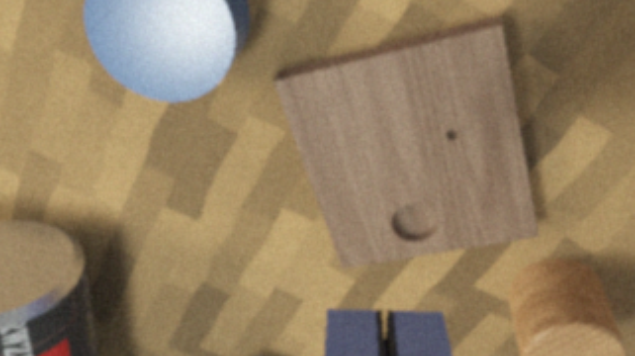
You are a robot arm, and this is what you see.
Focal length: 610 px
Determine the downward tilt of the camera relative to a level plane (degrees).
Around 57°.
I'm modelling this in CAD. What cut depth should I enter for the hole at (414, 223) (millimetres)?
Around 6 mm.
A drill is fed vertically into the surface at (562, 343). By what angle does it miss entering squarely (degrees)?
Around 0°.
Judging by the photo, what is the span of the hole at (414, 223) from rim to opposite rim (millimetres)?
Around 21 mm.
